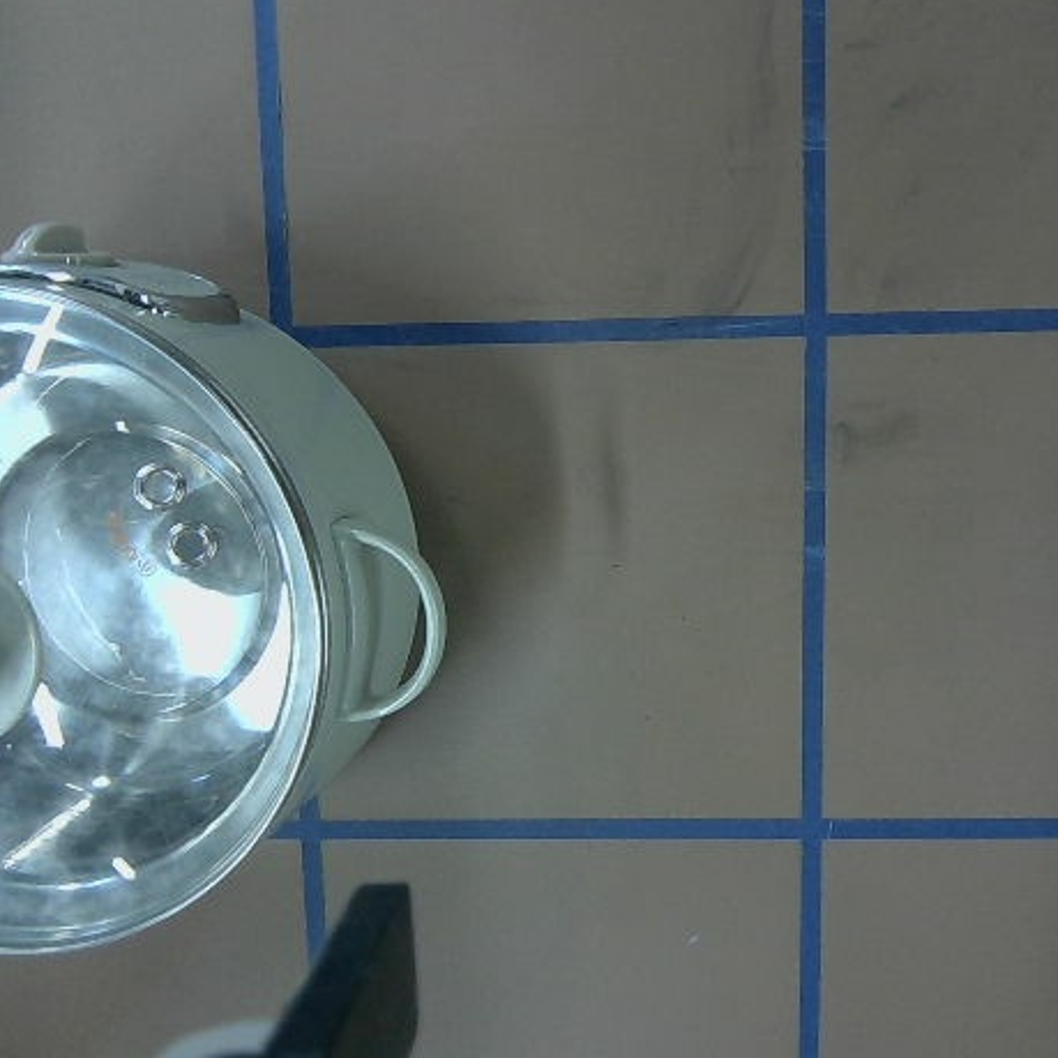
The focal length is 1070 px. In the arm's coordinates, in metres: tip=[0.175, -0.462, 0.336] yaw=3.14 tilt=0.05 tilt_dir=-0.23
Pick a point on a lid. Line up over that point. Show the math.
Lid: at (116, 625)
Spot straight below the gripper: (716, 570)
Offset right in the image ≈ -0.253 m
Offset up in the image ≈ -0.011 m
Image right, in the arm's axes = (cos(yaw), sin(yaw)) = (cos(3.14), sin(3.14)) = (-1.000, 0.002)
Image up, in the arm's axes = (-sin(yaw), cos(yaw)) = (-0.002, -1.000)
Move = offset right · image right + offset up · image up = -0.253 · (-1.000, 0.002) + (-0.011) · (-0.002, -1.000) = (0.253, 0.010) m
Goal = tip + move = (0.175, -0.462) + (0.253, 0.010) = (0.428, -0.452) m
Length of the move = √(0.253² + 0.010²) = 0.253 m
Lined up before moving (within 0.02 m)? 0.253 ≥ 0.02, so no
